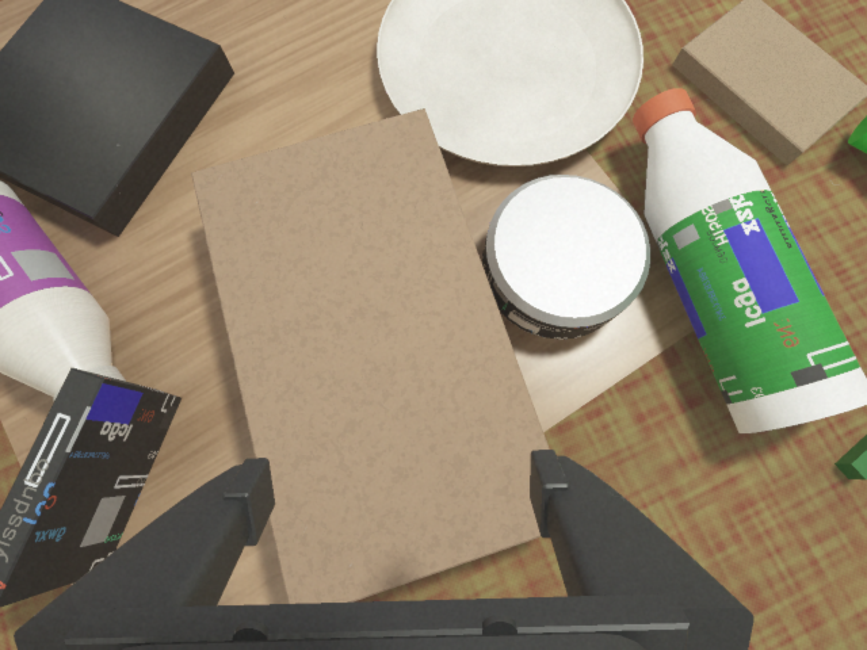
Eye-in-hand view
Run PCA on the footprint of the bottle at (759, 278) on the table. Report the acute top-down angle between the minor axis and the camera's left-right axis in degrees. 16
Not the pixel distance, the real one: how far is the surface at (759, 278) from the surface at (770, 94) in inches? 5.8
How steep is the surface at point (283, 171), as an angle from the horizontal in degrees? 0
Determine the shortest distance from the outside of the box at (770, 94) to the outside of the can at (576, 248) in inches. 4.4
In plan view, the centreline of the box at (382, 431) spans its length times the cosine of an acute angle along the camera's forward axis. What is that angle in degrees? 17
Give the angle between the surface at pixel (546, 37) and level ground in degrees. 0
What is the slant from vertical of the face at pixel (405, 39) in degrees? 69
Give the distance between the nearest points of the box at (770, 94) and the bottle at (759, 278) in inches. 1.7
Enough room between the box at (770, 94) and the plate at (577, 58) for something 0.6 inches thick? Yes
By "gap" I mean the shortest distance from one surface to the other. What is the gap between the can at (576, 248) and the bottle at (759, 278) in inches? 0.3
